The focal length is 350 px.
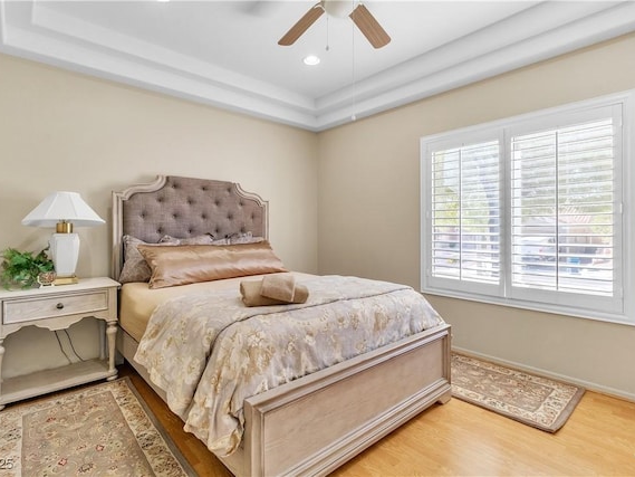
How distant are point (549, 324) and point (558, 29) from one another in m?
2.15

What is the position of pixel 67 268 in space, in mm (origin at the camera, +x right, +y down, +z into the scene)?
(-1806, 218, 2450)

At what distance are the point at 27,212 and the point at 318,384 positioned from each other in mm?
2534

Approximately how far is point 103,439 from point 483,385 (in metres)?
2.49

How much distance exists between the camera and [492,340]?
3019 mm

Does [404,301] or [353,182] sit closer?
[404,301]

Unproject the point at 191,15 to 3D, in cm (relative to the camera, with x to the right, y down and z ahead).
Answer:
(-91, -161, 248)

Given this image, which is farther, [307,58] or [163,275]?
[307,58]

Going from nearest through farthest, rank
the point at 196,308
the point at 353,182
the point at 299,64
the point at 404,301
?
the point at 196,308, the point at 404,301, the point at 299,64, the point at 353,182

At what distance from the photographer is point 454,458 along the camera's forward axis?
5.86 feet

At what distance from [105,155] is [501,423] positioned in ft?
11.4

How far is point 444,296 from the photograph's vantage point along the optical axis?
3333mm

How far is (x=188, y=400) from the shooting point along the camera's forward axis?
1.50m

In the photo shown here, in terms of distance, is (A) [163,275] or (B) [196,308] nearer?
(B) [196,308]

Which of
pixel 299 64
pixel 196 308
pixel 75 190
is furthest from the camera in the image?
pixel 299 64

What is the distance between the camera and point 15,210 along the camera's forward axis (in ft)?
8.16

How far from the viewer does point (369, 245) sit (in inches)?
155

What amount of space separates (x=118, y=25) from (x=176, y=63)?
517 mm

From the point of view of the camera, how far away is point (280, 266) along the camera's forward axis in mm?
3254

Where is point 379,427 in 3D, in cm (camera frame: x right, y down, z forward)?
(33, 100, 186)

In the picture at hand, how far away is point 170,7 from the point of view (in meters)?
2.39

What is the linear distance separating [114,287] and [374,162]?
280 centimetres

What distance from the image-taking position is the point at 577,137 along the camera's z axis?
2.53m
